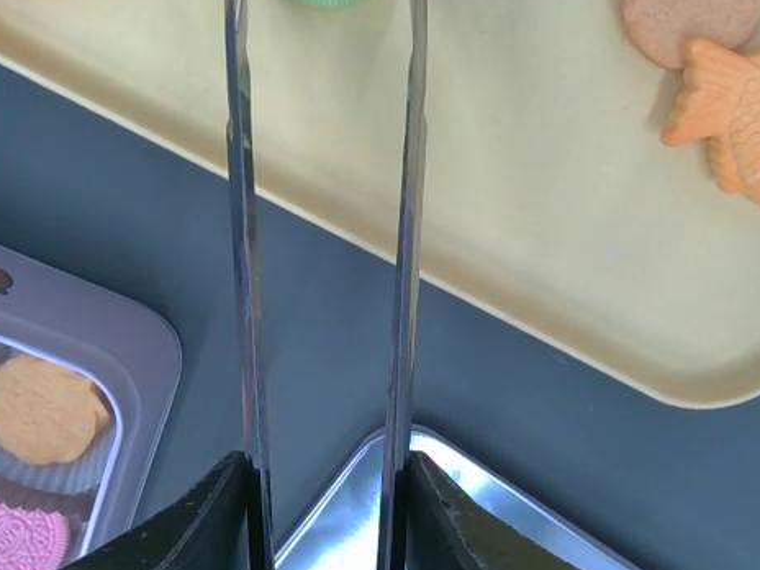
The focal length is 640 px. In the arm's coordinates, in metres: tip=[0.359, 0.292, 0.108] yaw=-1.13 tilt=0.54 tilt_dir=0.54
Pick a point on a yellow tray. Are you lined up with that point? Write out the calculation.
Yellow tray: pixel (590, 233)
Going straight down, the gripper lands at: (345, 351)
Offset right in the image ≈ 0.080 m
Offset up in the image ≈ 0.045 m
Image right, in the arm's axes = (cos(yaw), sin(yaw)) = (cos(-1.13), sin(-1.13)) = (0.427, -0.904)
Image up, in the arm's axes = (-sin(yaw), cos(yaw)) = (0.904, 0.427)
Move = offset right × image right + offset up × image up = 0.080 × (0.427, -0.904) + 0.045 × (0.904, 0.427) = (0.075, -0.053) m
Goal = tip + move = (0.359, 0.292) + (0.075, -0.053) = (0.434, 0.239) m
Distance to move = √(0.075² + (-0.053)²) = 0.092 m
Lined up (within 0.02 m)? 0.092 ≥ 0.02, so no
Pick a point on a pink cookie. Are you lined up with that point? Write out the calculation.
Pink cookie: pixel (0, 547)
Going straight down, the gripper lands at: (345, 351)
Offset right in the image ≈ -0.129 m
Offset up in the image ≈ -0.075 m
Image right, in the arm's axes = (cos(yaw), sin(yaw)) = (cos(-1.13), sin(-1.13)) = (0.427, -0.904)
Image up, in the arm's axes = (-sin(yaw), cos(yaw)) = (0.904, 0.427)
Move = offset right × image right + offset up × image up = -0.129 × (0.427, -0.904) + (-0.075) × (0.904, 0.427) = (-0.123, 0.085) m
Goal = tip + move = (0.359, 0.292) + (-0.123, 0.085) = (0.236, 0.377) m
Distance to move = √((-0.123)² + 0.085²) = 0.150 m
Lined up (within 0.02 m)? 0.150 ≥ 0.02, so no
